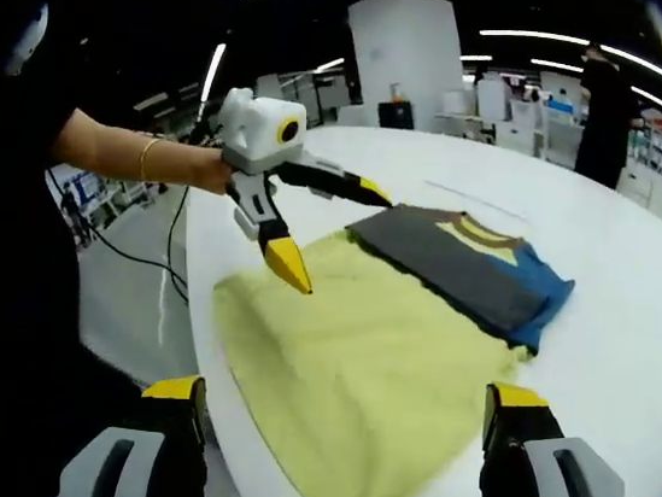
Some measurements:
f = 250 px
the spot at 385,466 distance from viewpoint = 13.8 centimeters
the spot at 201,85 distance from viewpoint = 389.1 centimeters
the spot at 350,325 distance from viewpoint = 26.8 centimeters
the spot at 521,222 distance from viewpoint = 38.2 centimeters
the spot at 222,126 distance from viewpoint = 21.3 centimeters
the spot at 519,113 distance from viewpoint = 161.3 centimeters
